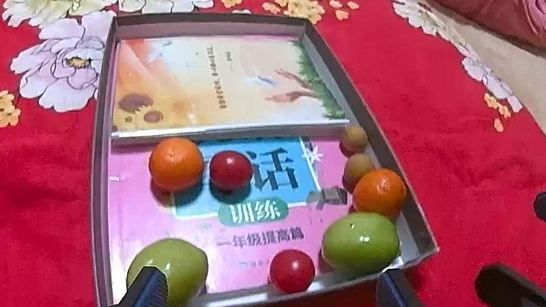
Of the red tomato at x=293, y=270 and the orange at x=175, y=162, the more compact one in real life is the red tomato.
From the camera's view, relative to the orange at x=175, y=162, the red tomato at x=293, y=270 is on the right.
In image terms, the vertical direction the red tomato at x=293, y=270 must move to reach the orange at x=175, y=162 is up.
